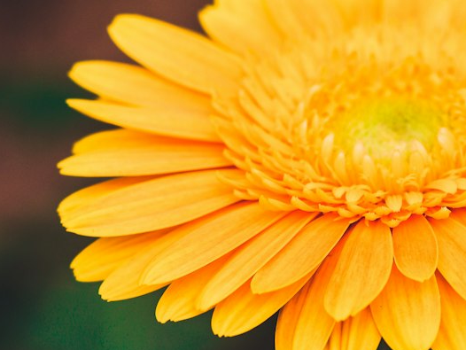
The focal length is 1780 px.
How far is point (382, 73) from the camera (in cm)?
28.7
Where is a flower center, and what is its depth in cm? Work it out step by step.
Position in the image: (390, 128)
Edges: (334, 131), (446, 128)
Span in the image = √((446 - 334)² + (131 - 128)²) = 112 px
True span ≈ 1.7 cm
Depth = focal length · true span / span in the image = 1780 · 1.7 / 112 = 27.0 cm
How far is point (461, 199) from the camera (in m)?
0.255
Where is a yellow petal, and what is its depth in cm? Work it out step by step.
Position in the image: (144, 203)
Edges: (60, 216), (229, 190)
Span in the image = √((229 - 60)² + (216 - 190)²) = 171 px
True span ≈ 2.5 cm
Depth = focal length · true span / span in the image = 1780 · 2.5 / 171 = 26.0 cm
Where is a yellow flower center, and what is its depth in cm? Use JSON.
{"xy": [388, 123], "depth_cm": 27.8}
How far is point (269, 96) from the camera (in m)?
0.276
